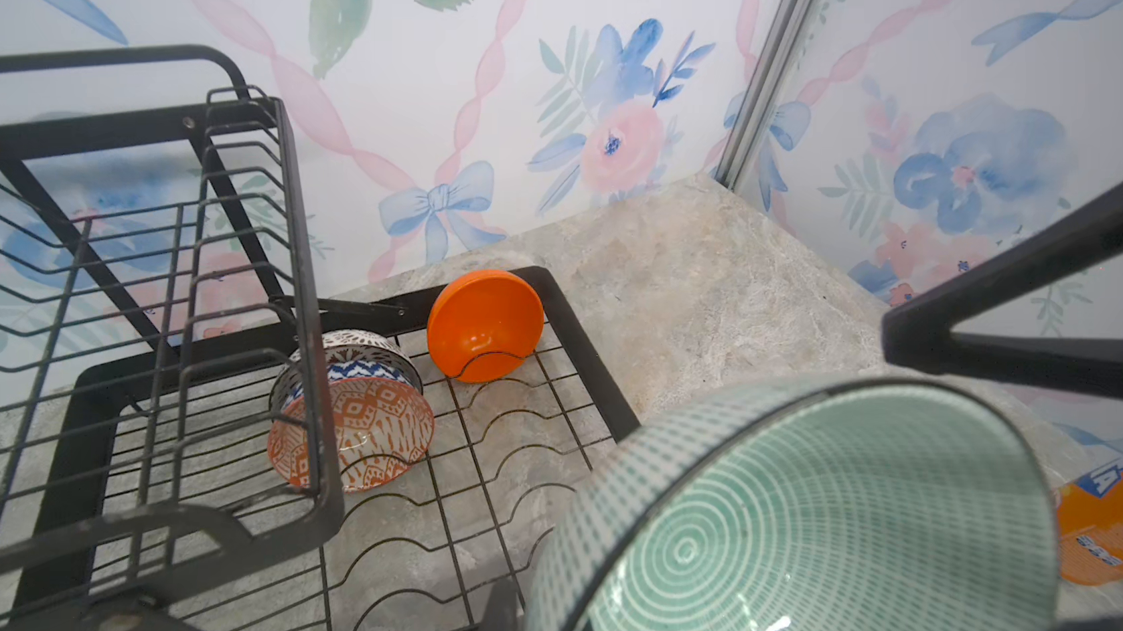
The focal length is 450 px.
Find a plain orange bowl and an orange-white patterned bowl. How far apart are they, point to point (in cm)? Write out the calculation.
Plain orange bowl: at (486, 314), depth ≈ 42.2 cm
Orange-white patterned bowl: at (384, 420), depth ≈ 38.1 cm
Gap across the image ≈ 12.0 cm
Depth gap = 42.2 − 38.1 = 4.1 cm
Distance = √(gap across the image² + depth gap²) = √(12.0² + 4.1²) = 12.7 cm
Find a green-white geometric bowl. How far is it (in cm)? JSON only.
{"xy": [799, 559], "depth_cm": 12.2}
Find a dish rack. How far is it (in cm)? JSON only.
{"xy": [134, 590], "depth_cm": 11.3}
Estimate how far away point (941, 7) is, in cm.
48.7
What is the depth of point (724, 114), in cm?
68.3
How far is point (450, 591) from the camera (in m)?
0.343
